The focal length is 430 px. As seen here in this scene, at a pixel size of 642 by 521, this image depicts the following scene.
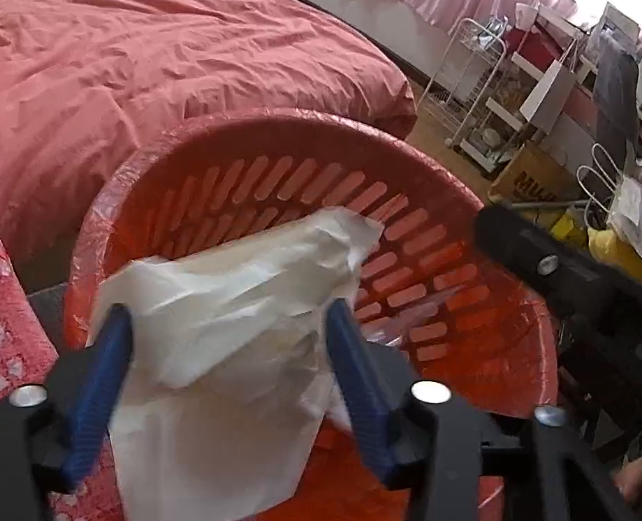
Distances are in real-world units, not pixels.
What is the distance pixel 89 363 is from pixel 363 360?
58mm

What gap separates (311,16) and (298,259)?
1.168m

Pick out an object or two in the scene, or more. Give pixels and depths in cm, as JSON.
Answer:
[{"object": "crumpled white paper wad", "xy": [233, 364], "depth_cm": 10.0}, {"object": "red slotted basket", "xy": [303, 161], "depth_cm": 30.4}, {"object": "bed", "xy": [128, 42], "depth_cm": 67.8}]

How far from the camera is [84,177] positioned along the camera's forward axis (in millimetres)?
507

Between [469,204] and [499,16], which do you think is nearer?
[469,204]

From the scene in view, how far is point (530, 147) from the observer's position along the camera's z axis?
1566mm

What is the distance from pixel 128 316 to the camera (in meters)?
0.098

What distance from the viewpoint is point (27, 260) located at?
47.4 cm

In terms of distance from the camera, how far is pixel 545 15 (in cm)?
139.1

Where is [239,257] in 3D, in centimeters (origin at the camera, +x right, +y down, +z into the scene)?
(-2.1, -0.1, 11.0)

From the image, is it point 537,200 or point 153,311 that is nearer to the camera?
point 153,311

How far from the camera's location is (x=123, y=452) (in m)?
0.106

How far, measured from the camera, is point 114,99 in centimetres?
56.9

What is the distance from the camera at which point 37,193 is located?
0.460 m

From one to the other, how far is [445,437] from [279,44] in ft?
3.193

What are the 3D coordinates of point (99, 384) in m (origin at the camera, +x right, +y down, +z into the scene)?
(-0.043, 0.026, 0.076)

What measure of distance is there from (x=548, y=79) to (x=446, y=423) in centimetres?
174.9

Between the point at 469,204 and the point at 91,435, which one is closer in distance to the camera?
the point at 91,435
